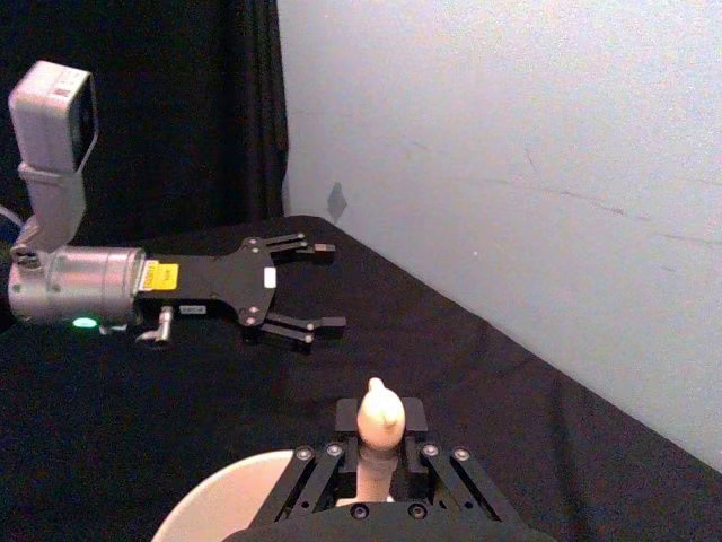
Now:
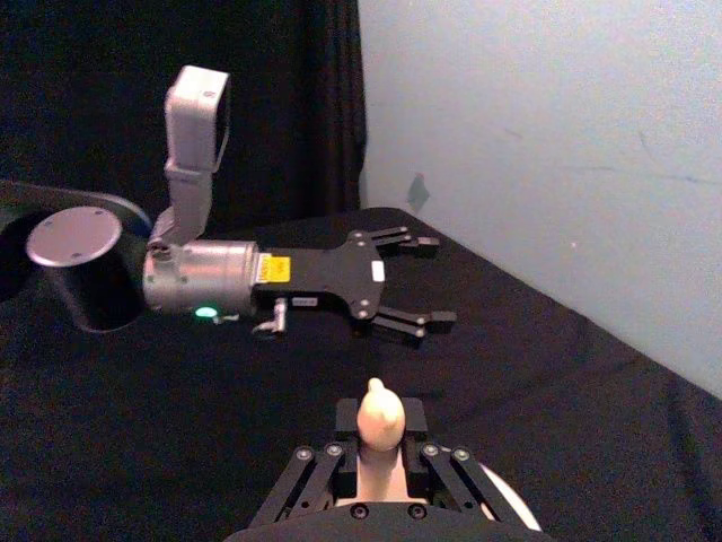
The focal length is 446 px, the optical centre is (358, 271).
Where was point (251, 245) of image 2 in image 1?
[134, 252]
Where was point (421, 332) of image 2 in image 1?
[309, 338]
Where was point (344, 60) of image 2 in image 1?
[264, 67]
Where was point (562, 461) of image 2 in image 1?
hidden
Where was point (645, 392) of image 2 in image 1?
[534, 391]
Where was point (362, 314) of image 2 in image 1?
[250, 321]
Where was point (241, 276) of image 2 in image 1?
[122, 283]
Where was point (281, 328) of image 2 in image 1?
[165, 337]
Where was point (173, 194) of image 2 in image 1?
[32, 197]
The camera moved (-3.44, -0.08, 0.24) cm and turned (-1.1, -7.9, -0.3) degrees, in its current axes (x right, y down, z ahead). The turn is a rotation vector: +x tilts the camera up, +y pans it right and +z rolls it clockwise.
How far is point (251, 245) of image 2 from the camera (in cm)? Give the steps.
Match in image 1: (134, 252)
Lens distortion: small
Corrected for the turn = (134, 252) rotated by (1.1, 7.9, 0.3) degrees = (206, 244)
Disparity in x = 206 − 251 = -45 px
Pixels from centre = 206 − 358 = -152 px
Depth = (focal length × move right − pixels from centre × move ahead) / disparity = (446 × (-3.44) − (-152) × 0.24) / (-45) = (-1534.24 − (-36.48)) / (-45) = -1497.76 / (-45) = 33.3 cm
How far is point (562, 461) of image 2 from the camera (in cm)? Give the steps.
Match in image 1: hidden, so can't triangulate
Depth by eye ≈ 34.0 cm
